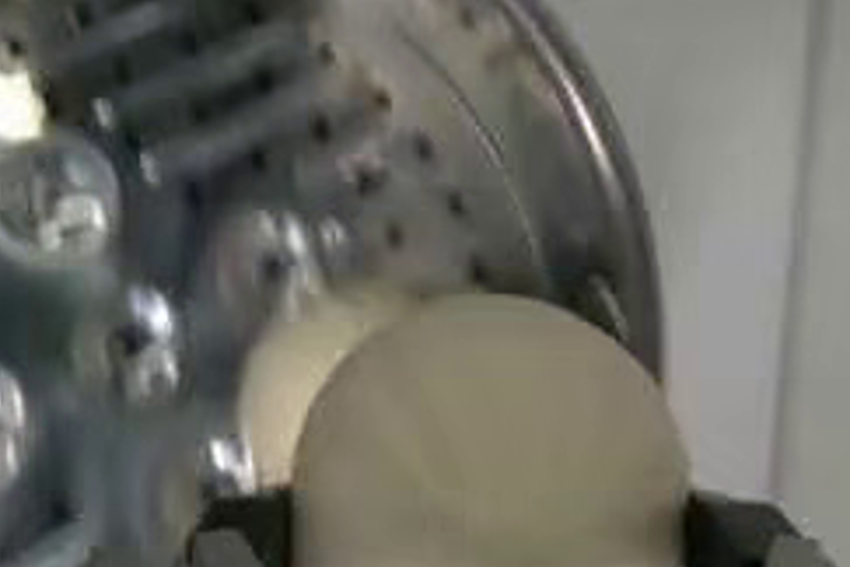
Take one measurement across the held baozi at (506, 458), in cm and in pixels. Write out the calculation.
Actual size ≈ 8.0 cm
Opposite edges: (288, 458), (683, 458)
Size in pixels = 683 - 288 = 395 px
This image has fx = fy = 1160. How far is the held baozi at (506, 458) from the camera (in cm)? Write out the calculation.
Depth = focal length × actual size / size in pixels = 1160 × 8.0 / 395 = 23.5 cm
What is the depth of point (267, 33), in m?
0.396
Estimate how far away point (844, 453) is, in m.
0.539
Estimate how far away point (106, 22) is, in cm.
38.4
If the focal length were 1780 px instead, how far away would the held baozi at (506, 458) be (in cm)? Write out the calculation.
Depth = focal length × actual size / size in pixels = 1780 × 8.0 / 395 = 36.1 cm
